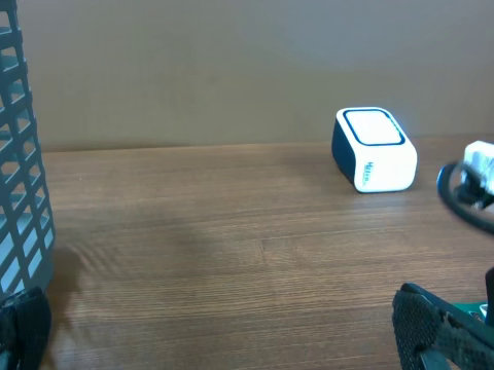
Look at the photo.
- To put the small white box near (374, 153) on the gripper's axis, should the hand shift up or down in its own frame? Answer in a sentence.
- Move down.
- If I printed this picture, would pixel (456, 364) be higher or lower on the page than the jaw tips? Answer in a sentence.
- Pixel (456, 364) is lower in the picture.
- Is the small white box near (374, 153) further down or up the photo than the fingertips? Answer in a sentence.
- The small white box near (374, 153) is further up in the photo.
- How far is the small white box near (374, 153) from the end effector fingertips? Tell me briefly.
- approx 16.3 in
